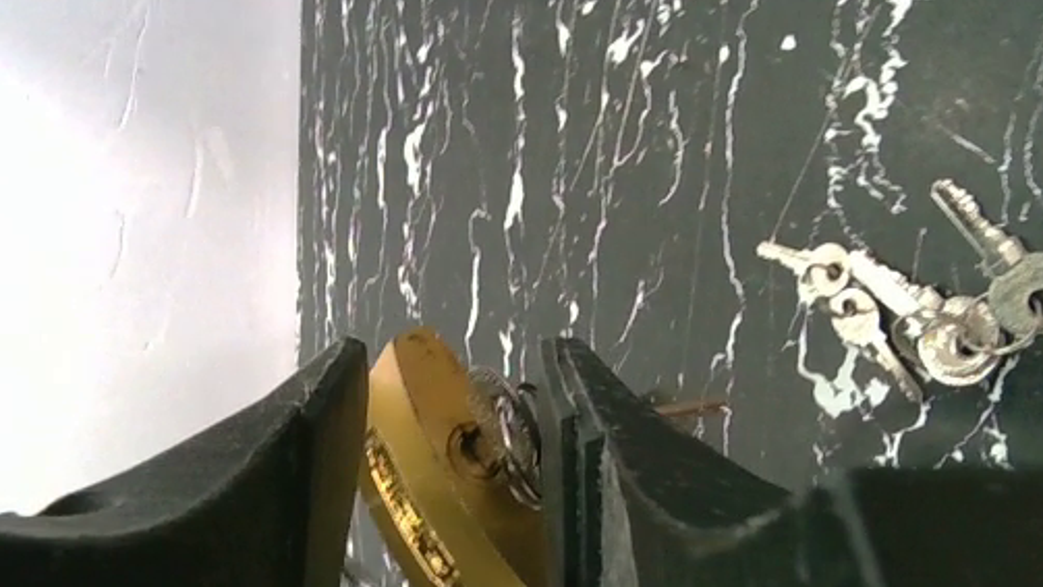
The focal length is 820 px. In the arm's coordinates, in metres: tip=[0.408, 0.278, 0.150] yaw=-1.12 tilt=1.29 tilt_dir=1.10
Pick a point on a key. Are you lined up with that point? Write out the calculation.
Key: at (1035, 293)
Spot straight below the gripper: (907, 324)
Offset right in the picture ≈ 0.031 m
Offset up in the picture ≈ 0.009 m
Picture right, in the arm's axes = (cos(yaw), sin(yaw)) = (cos(-1.12), sin(-1.12)) = (0.436, -0.900)
Picture up, in the arm's axes = (-sin(yaw), cos(yaw)) = (0.900, 0.436)
Move = offset right × picture right + offset up × picture up = 0.031 × (0.436, -0.900) + 0.009 × (0.900, 0.436) = (0.022, -0.024) m
Goal = tip + move = (0.408, 0.278) + (0.022, -0.024) = (0.430, 0.254) m
Length of the move = √(0.022² + (-0.024)²) = 0.033 m
Lined up (within 0.02 m)? 0.033 ≥ 0.02, so no
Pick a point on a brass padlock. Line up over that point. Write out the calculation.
Brass padlock: at (463, 540)
Spot straight below the gripper: (907, 324)
Offset right in the picture ≈ 0.000 m
Offset up in the picture ≈ -0.036 m
Picture right, in the arm's axes = (cos(yaw), sin(yaw)) = (cos(-1.12), sin(-1.12)) = (0.436, -0.900)
Picture up, in the arm's axes = (-sin(yaw), cos(yaw)) = (0.900, 0.436)
Move = offset right × picture right + offset up × picture up = 0.000 × (0.436, -0.900) + (-0.036) × (0.900, 0.436) = (-0.032, -0.016) m
Goal = tip + move = (0.408, 0.278) + (-0.032, -0.016) = (0.376, 0.262) m
Length of the move = √((-0.032)² + (-0.016)²) = 0.036 m
Lined up to begin with (within 0.02 m)? 0.036 ≥ 0.02, so no
